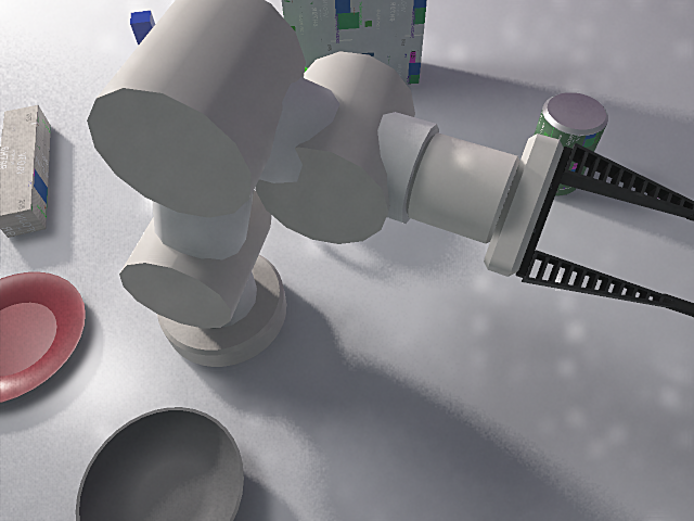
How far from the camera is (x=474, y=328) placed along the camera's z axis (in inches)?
23.31

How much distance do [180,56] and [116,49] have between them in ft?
2.362

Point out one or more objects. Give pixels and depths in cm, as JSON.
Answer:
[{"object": "block", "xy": [141, 24], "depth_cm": 89.6}, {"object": "box", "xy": [24, 170], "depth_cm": 69.7}]

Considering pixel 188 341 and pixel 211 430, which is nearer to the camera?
pixel 211 430

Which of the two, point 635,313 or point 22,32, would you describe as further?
point 22,32

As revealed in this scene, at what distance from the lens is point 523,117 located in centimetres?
79.0

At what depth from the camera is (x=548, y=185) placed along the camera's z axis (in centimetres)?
38.3

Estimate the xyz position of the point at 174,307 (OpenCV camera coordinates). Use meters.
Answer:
(-0.160, 0.044, 0.501)

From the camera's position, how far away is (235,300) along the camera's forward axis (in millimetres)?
487

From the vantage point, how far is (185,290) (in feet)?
1.530

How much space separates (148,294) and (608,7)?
3.025ft

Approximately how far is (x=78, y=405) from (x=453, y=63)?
2.349ft

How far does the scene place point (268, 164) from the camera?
37.2cm

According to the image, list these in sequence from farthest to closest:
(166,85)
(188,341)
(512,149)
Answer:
(512,149) > (188,341) > (166,85)

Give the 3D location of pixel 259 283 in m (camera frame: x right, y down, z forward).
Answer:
(-0.095, 0.025, 0.591)

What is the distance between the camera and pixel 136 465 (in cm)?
50.9

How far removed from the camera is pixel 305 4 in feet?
2.381

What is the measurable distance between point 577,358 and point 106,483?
0.476m
